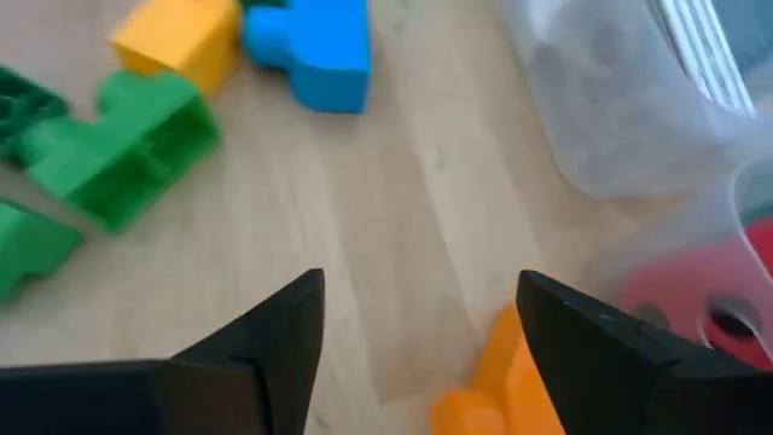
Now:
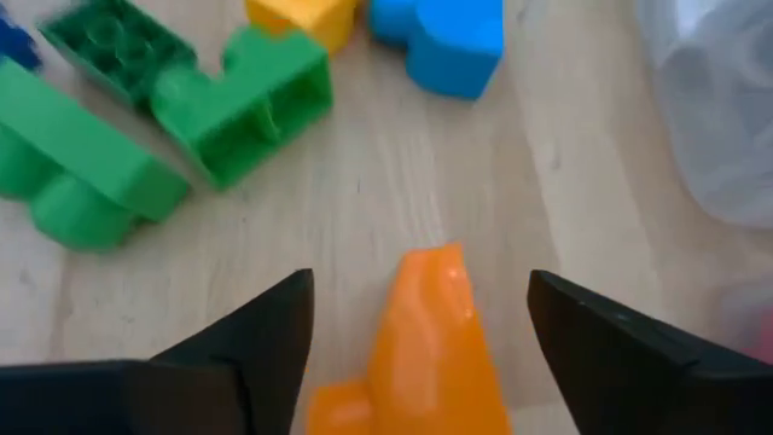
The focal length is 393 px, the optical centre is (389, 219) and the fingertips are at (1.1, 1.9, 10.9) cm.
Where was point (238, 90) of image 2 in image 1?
[112, 136]
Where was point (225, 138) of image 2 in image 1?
[109, 183]
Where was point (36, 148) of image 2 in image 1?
out of view
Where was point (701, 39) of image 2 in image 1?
[552, 38]
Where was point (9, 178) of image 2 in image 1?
out of view
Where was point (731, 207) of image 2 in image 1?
[599, 183]
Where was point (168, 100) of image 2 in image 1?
[39, 155]
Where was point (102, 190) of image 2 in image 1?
out of view
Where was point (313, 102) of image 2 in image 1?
[200, 135]
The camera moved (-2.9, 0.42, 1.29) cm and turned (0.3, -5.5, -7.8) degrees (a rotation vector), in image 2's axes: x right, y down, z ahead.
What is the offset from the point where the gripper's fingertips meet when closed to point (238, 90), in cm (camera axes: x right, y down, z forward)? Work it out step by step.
Match in image 1: (112, 136)
Lens distortion: small
Without the rotation = (112, 136) rotated by (-0.3, 5.5, 7.8) degrees = (178, 111)
Shift in x = 178 - 238 = -60 px
Pixels from centre = 178 - 389 = -211 px
Depth = (focal length × move right - pixels from centre × move ahead) / shift = (393 × (-2.9) - (-211) × 1.29) / (-60) = (-1139.7 - (-272.19)) / (-60) = -867.51 / (-60) = 14.5 cm
Right of the camera = (x - centre x) × depth / focal length = (238 - 389) × 14.5 / 393 = -5.6 cm
Down from the camera = (y - centre y) × depth / focal length = (90 - 219) × 14.5 / 393 = -4.8 cm
From the fingertips = (right, down, depth) - fingertips = (-5.6, -4.8, 14.5) - (1.1, 1.9, 10.9) = (-6.7, -6.7, 3.6) cm
Between the fingers? no
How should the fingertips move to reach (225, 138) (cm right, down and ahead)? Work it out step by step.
Match in image 1: (109, 183)
Lens distortion: small
Without the rotation = (109, 183) rotated by (-0.3, 5.5, 7.8) degrees = (169, 154)
Shift in x = 169 - 225 = -56 px
Pixels from centre = 169 - 389 = -220 px
Depth = (focal length × move right - pixels from centre × move ahead) / shift = (393 × (-2.9) - (-220) × 1.29) / (-56) = (-1139.7 - (-283.8)) / (-56) = -855.9 / (-56) = 15.3 cm
Right of the camera = (x - centre x) × depth / focal length = (225 - 389) × 15.3 / 393 = -6.4 cm
Down from the camera = (y - centre y) × depth / focal length = (138 - 219) × 15.3 / 393 = -3.2 cm
From the fingertips = (right, down, depth) - fingertips = (-6.4, -3.2, 15.3) - (1.1, 1.9, 10.9) = (-7.5, -5.1, 4.4) cm
Between the fingers? no
